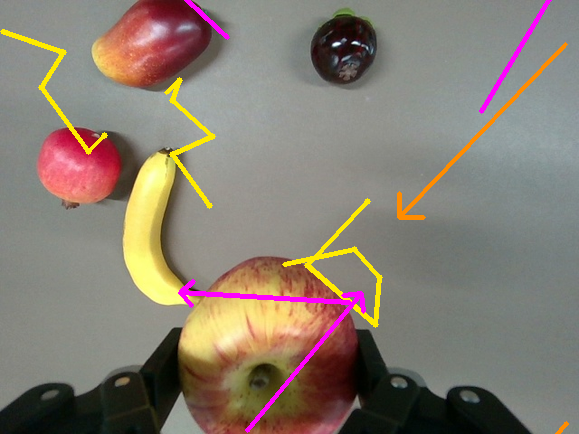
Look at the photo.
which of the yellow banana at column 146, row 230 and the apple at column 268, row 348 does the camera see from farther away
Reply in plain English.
The yellow banana, it's more distant.

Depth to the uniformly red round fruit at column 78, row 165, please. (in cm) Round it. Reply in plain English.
Maybe 34 centimeters.

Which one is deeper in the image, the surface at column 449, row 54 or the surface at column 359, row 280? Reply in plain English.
The surface at column 359, row 280, it's more distant.

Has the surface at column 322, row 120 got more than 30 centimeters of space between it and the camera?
Yes

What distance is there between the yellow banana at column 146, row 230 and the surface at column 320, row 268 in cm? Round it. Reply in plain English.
It comes to 20 centimeters.

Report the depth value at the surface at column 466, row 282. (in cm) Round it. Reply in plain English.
Roughly 41 centimeters from the viewpoint.

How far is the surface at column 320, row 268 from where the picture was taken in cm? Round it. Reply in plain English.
About 42 centimeters.

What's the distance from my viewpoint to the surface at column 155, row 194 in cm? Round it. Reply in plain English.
Looks like 38 centimeters.

